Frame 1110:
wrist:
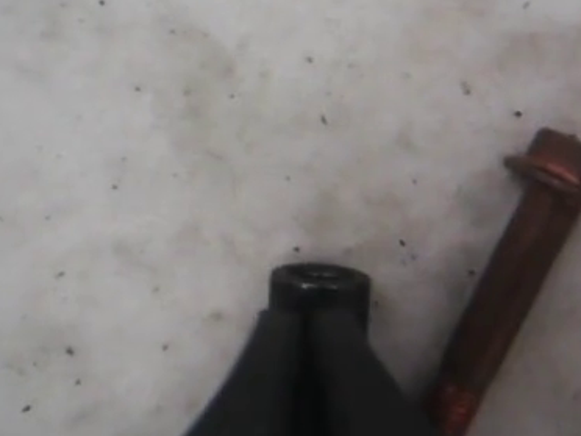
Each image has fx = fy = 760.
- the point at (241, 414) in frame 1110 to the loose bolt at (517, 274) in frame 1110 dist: 3 inches.
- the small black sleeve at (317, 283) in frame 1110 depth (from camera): 5 inches.
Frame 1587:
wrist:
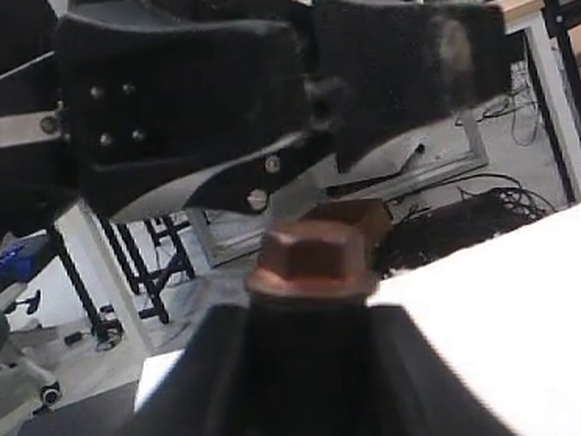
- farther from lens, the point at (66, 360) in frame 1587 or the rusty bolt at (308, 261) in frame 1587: The point at (66, 360) in frame 1587.
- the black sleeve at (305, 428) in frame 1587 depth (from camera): 4 inches.
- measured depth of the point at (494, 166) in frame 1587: 107 inches.
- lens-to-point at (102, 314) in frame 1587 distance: 110 inches.
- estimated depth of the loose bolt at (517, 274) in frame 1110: 5 inches.
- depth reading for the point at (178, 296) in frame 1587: 111 inches.
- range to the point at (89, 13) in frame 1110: 6 inches.
